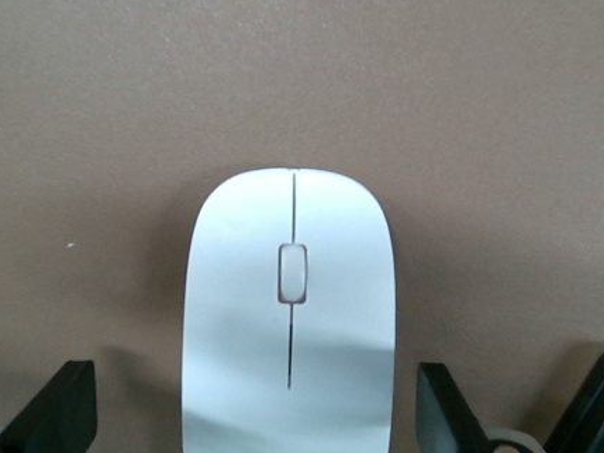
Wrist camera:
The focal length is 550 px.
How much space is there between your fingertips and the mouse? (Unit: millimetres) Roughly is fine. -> 36 mm.
